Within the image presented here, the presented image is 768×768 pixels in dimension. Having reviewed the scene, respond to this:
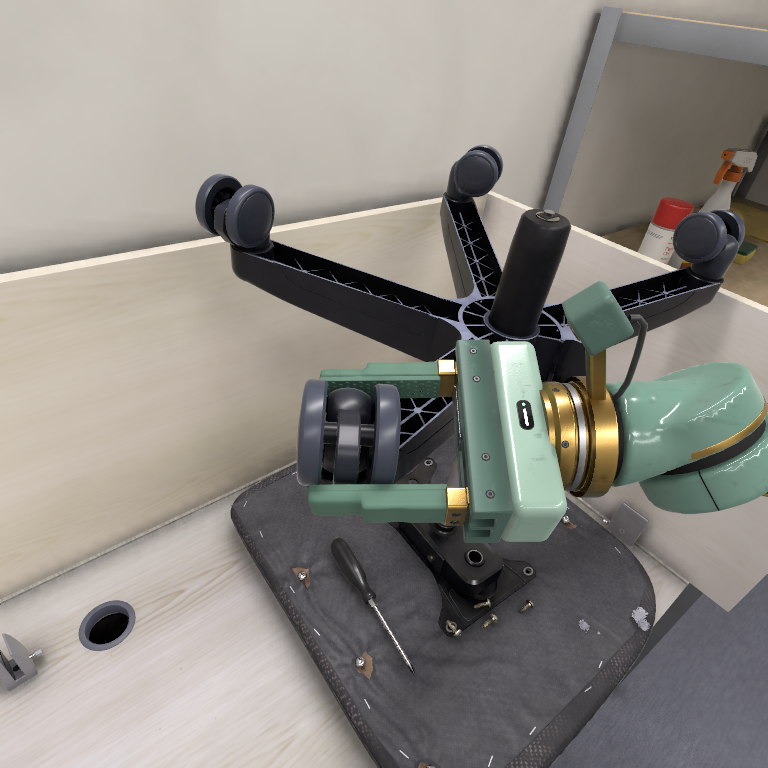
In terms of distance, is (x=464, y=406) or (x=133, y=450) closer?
(x=464, y=406)

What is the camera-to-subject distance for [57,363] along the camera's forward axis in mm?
591

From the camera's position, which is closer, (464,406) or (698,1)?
(464,406)

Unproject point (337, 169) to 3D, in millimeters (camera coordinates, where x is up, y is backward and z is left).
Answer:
(312, -743, 68)

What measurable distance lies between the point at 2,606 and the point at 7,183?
57.3 centimetres

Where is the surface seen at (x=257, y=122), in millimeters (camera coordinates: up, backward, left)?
(324, -633, 157)

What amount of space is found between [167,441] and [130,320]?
0.212 metres

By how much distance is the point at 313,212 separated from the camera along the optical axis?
0.756 metres

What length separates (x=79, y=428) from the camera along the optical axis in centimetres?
65.3

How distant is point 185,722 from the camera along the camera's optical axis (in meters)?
0.629

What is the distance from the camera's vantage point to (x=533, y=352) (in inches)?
12.09

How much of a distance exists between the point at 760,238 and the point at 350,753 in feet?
5.370

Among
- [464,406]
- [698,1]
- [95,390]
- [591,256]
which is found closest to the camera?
[464,406]

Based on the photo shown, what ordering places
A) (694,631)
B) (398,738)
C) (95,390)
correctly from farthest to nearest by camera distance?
(694,631), (95,390), (398,738)

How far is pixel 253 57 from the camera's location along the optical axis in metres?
0.590

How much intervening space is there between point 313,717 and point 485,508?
555 millimetres

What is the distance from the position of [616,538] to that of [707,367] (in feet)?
2.099

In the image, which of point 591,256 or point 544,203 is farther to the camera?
point 544,203

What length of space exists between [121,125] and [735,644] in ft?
6.670

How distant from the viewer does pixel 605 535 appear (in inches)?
33.43

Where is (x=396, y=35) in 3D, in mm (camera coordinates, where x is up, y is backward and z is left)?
(470, -689, -17)

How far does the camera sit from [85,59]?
495 millimetres

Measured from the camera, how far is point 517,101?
90.3 centimetres
